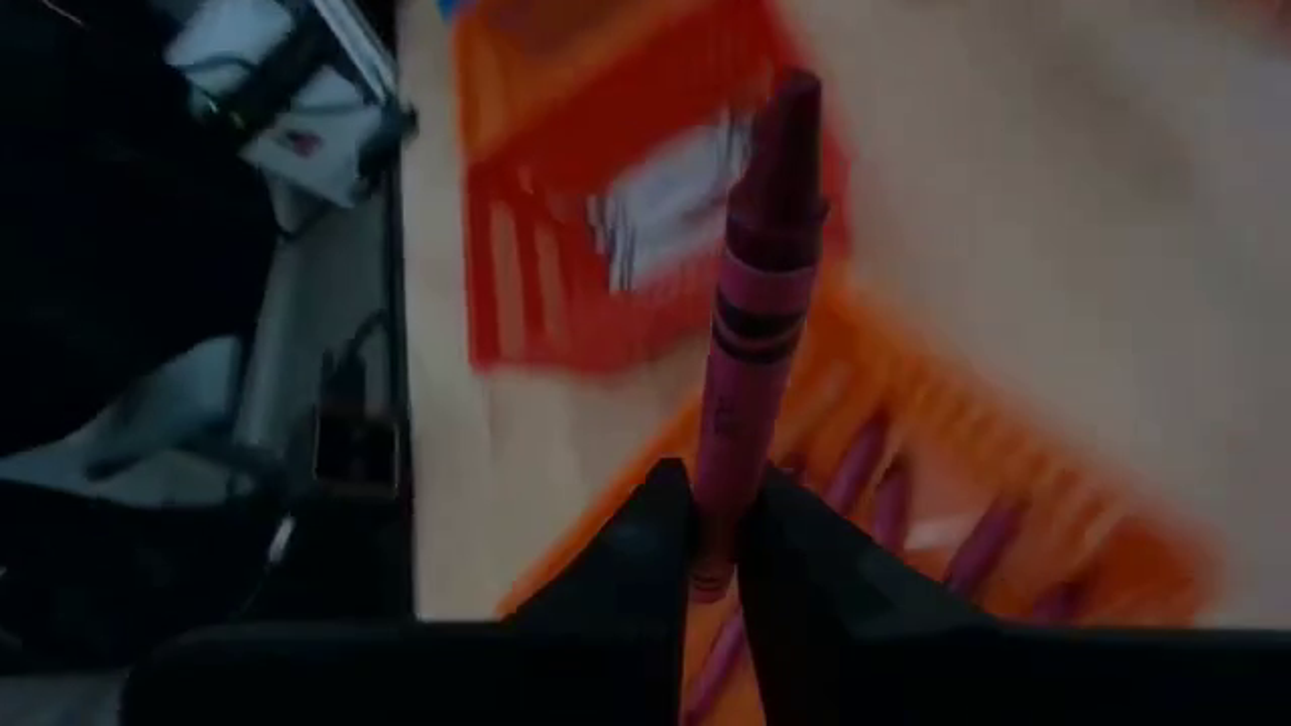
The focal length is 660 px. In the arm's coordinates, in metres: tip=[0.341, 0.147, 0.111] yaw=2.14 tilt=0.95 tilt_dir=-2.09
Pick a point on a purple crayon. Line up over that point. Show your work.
Purple crayon: pixel (757, 303)
Spot straight below the gripper: (892, 567)
Gap right in the image ≈ 0.028 m (measured in the arm's xy plane; from this camera angle, the point appears left of the landing spot)
Gap up in the image ≈ 0.002 m
Image right, in the arm's axes = (cos(yaw), sin(yaw)) = (cos(2.14), sin(2.14)) = (-0.539, 0.842)
Image up, in the arm's axes = (-sin(yaw), cos(yaw)) = (-0.842, -0.539)
Move = gap right × image right + gap up × image up = 0.028 × (-0.539, 0.842) + 0.002 × (-0.842, -0.539) = (-0.017, 0.022) m
Goal = tip + move = (0.341, 0.147) + (-0.017, 0.022) = (0.324, 0.169) m
Distance to move = √((-0.017)² + 0.022²) = 0.028 m
Lined up before the move (within 0.02 m)? 0.028 ≥ 0.02, so no
